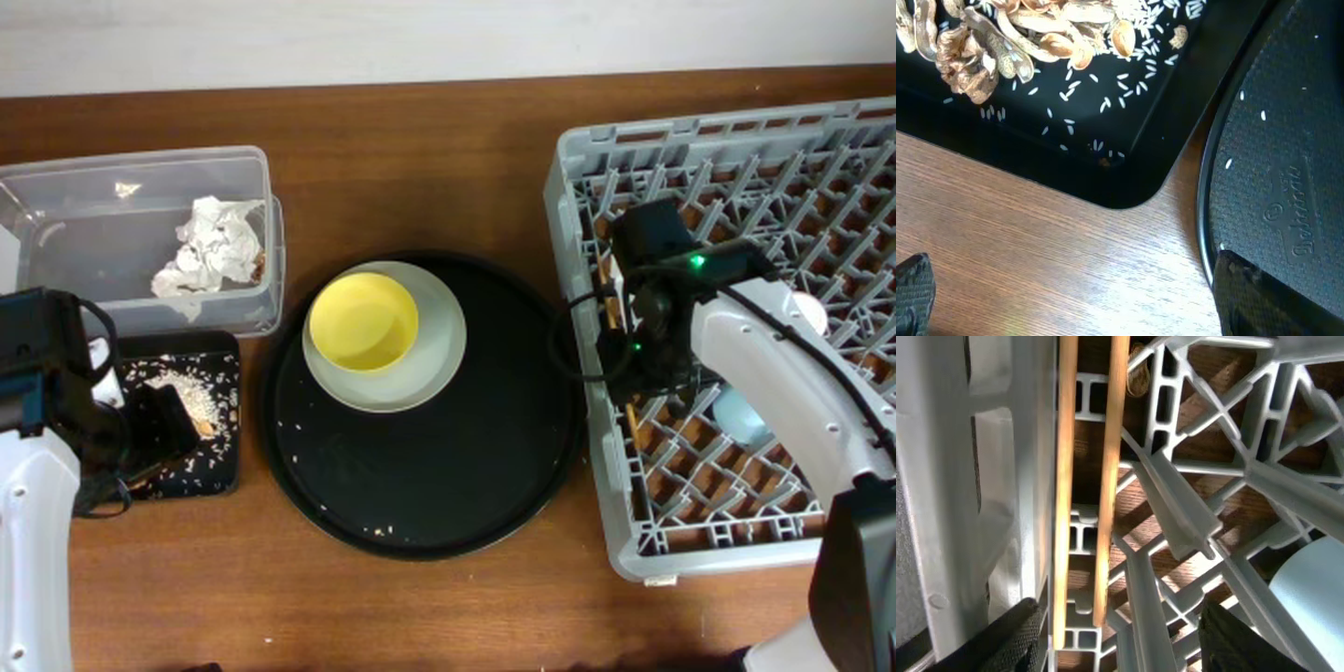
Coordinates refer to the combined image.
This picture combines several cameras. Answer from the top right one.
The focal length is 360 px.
Operator: Does the round tray seen at column 1296, row 188 appear on the right-hand side relative to the gripper?
[a] Yes
[b] No
Robot: [a]
Operator: how much further does the gripper need to advance to be level with the round tray seen at column 1296, row 188
[a] 9.3 centimeters
[b] 13.5 centimeters
Robot: [b]
